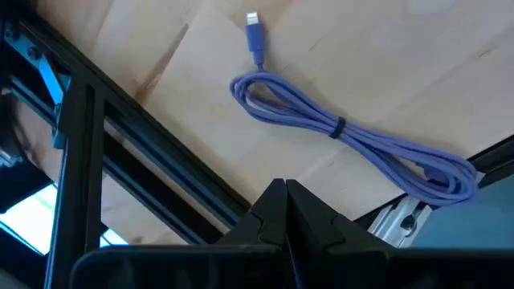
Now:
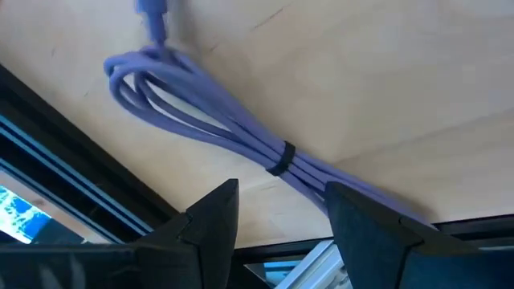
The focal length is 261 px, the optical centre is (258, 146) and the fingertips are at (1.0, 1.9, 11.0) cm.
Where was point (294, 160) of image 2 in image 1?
[347, 125]
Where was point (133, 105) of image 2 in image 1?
[251, 106]
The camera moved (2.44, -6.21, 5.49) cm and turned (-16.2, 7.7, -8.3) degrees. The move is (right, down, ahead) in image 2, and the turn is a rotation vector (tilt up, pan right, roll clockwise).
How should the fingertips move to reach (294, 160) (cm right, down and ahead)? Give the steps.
Match in image 1: (347, 125)
Lens distortion: small
Corrected for the turn = (347, 125) rotated by (16.2, -7.7, 8.3) degrees = (321, 61)
Disparity in y = 61 - 160 = -99 px
Pixels from centre = 61 - 146 = -85 px
Depth = (focal length * move down - pixels from centre * move ahead) / disparity = (261 * (-6.21) - (-85) * 5.49) / (-99) = (-1620.81 - (-466.65)) / (-99) = -1154.16 / (-99) = 11.7 cm
Right of the camera = (x - centre x) * depth / focal length = (294 - 258) * 11.7 / 261 = 1.6 cm
Down from the camera = (y - centre y) * depth / focal length = (160 - 146) * 11.7 / 261 = 0.6 cm
Offset = (right, down, depth) - fingertips = (1.6, 0.6, 11.7) - (1.0, 1.9, 11.0) = (0.6, -1.3, 0.7) cm
Would closing now pinch that exact spot? maybe
